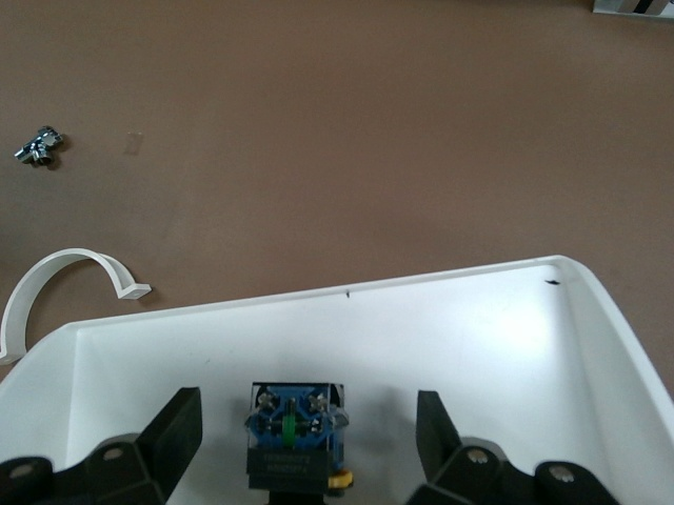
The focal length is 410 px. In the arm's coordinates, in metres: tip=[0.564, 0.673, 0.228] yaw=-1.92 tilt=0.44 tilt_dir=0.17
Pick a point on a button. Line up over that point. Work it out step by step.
Button: pixel (296, 436)
Where the gripper would land: (312, 402)
Gap right in the picture ≈ -0.005 m
Gap up in the picture ≈ -0.012 m
Picture right, in the arm's axes = (cos(yaw), sin(yaw)) = (cos(-1.92), sin(-1.92)) = (-0.342, -0.940)
Picture up, in the arm's axes = (-sin(yaw), cos(yaw)) = (0.940, -0.342)
Move = gap right · picture right + gap up · picture up = -0.005 · (-0.342, -0.940) + (-0.012) · (0.940, -0.342) = (-0.010, 0.009) m
New position = tip + move = (0.564, 0.673) + (-0.010, 0.009) = (0.554, 0.682) m
Length of the move = √((-0.010)² + 0.009²) = 0.013 m
Lined up before the move (within 0.02 m)? 0.013 < 0.02, so yes
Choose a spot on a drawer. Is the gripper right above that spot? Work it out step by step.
Drawer: pixel (590, 316)
Where the gripper would land: (312, 402)
Gap right in the picture ≈ 0.112 m
Gap up in the picture ≈ 0.032 m
Picture right, in the arm's axes = (cos(yaw), sin(yaw)) = (cos(-1.92), sin(-1.92)) = (-0.342, -0.940)
Picture up, in the arm's axes = (-sin(yaw), cos(yaw)) = (0.940, -0.342)
Move = gap right · picture right + gap up · picture up = 0.112 · (-0.342, -0.940) + 0.032 · (0.940, -0.342) = (-0.008, -0.116) m
New position = tip + move = (0.564, 0.673) + (-0.008, -0.116) = (0.556, 0.557) m
Length of the move = √((-0.008)² + (-0.116)²) = 0.116 m
Lined up (within 0.02 m)? 0.116 ≥ 0.02, so no
